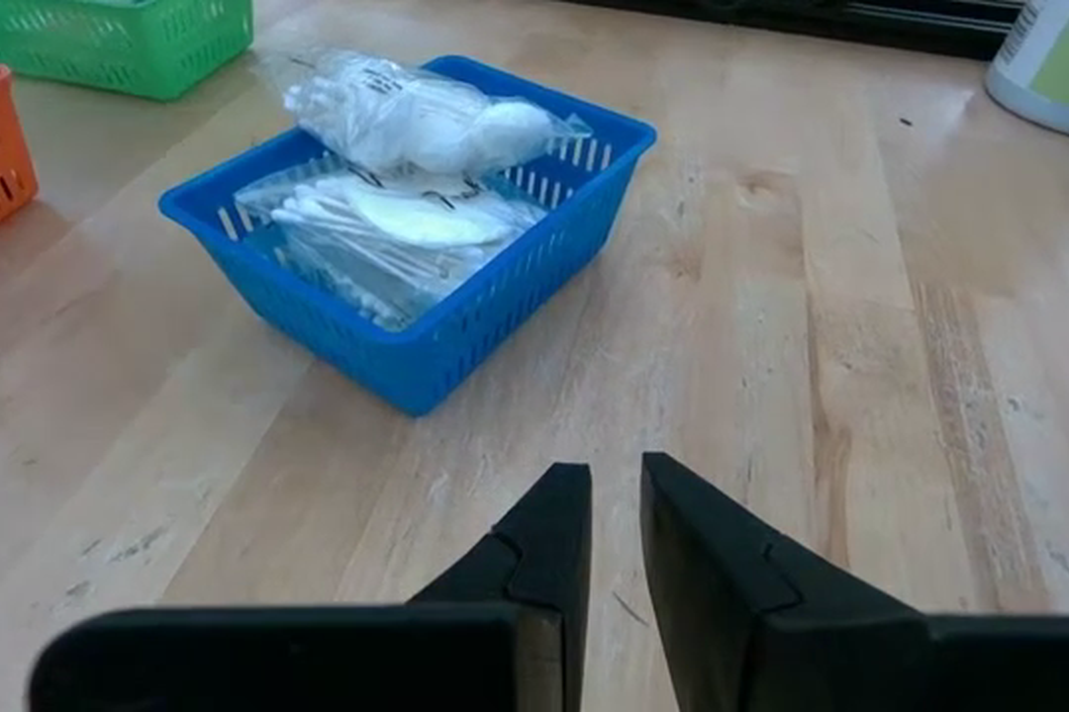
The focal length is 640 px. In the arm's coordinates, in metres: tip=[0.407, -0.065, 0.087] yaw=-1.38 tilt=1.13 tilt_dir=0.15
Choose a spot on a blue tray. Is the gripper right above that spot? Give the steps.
Blue tray: at (408, 339)
Going straight down, the gripper lands at: (561, 663)
Offset right in the image ~ -0.047 m
Offset up in the image ~ 0.065 m
Image right, in the arm's axes = (cos(yaw), sin(yaw)) = (cos(-1.38), sin(-1.38)) = (0.190, -0.982)
Image up, in the arm's axes = (-sin(yaw), cos(yaw)) = (0.982, 0.190)
Move = offset right * image right + offset up * image up = -0.047 * (0.190, -0.982) + 0.065 * (0.982, 0.190) = (0.055, 0.059) m
Goal = tip + move = (0.407, -0.065) + (0.055, 0.059) = (0.462, -0.006) m
Length of the move = sqrt(0.055**2 + 0.059**2) = 0.081 m
Lined up (within 0.02 m)? 0.081 >= 0.02, so no
